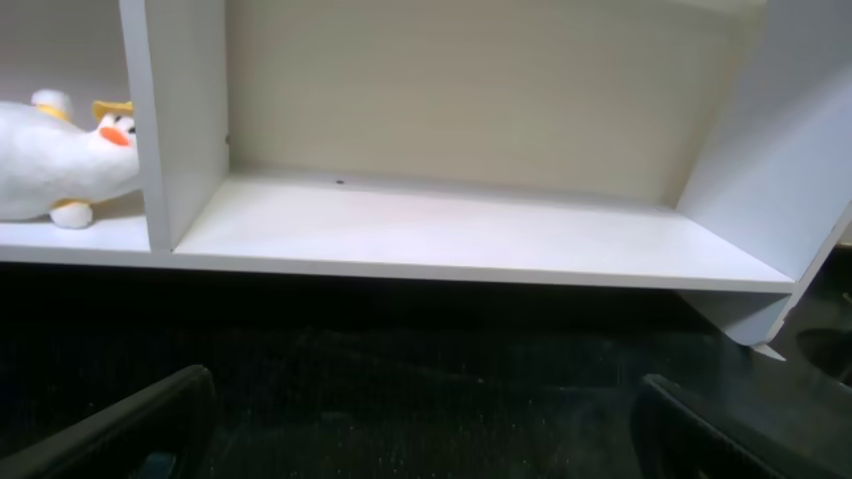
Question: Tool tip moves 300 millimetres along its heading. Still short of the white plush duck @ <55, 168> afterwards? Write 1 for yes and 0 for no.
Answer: 0

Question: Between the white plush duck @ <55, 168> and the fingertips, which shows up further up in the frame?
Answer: In the frame, the white plush duck @ <55, 168> appears further up.

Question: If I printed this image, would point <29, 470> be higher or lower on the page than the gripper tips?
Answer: In the image, point <29, 470> appears lower than the gripper tips.

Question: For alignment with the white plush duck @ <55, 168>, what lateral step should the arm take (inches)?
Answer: Roughly 9.9 inches left for the white plush duck @ <55, 168>.

